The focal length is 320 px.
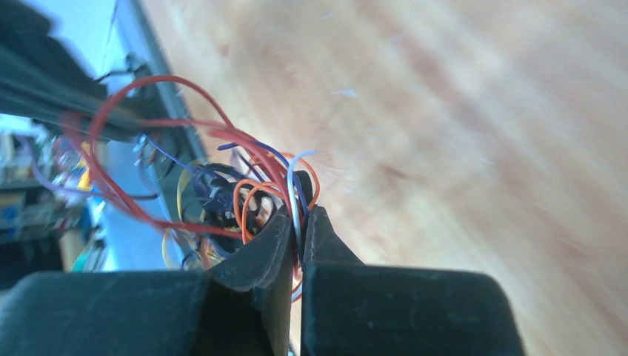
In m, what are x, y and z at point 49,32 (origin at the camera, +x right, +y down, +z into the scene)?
(-0.160, -0.088, 0.193)

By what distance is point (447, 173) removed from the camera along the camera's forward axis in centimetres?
20.5

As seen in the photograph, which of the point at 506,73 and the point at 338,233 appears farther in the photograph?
the point at 338,233

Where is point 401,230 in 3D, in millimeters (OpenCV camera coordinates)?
(66, 39, 232)

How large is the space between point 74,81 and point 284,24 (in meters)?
0.186

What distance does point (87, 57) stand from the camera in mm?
700

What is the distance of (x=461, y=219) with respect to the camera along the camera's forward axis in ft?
0.660

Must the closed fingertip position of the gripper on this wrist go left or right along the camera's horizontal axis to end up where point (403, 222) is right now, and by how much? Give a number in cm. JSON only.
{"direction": "right", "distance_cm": 7.3}

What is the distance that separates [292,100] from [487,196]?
18.8cm

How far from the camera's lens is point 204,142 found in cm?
42.7

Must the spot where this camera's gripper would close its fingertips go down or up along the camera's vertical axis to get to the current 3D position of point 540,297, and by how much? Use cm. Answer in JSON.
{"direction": "down", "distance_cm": 4.9}

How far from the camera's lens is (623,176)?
149 millimetres

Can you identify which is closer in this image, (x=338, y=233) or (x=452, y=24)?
(x=452, y=24)

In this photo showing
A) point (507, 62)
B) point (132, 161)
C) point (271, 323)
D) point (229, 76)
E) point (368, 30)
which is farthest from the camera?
point (132, 161)

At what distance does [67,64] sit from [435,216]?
25.3 centimetres

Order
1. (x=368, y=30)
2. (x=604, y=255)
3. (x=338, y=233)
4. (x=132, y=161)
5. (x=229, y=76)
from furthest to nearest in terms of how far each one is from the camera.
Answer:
(x=132, y=161), (x=229, y=76), (x=338, y=233), (x=368, y=30), (x=604, y=255)

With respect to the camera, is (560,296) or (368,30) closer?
(560,296)

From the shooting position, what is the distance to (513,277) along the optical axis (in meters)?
0.183

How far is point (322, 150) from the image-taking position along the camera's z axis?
279 mm

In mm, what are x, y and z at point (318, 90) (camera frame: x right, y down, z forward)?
(7, -75, 279)

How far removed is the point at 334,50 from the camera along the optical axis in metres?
0.264

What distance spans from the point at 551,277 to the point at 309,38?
24.7 centimetres

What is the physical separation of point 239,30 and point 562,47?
0.301 m

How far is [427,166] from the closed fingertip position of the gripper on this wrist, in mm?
110

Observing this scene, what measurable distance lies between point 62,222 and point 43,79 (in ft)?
15.167

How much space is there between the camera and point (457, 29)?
19.6 centimetres

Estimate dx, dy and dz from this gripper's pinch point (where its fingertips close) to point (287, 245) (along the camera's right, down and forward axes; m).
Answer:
(-0.001, 0.003, -0.052)
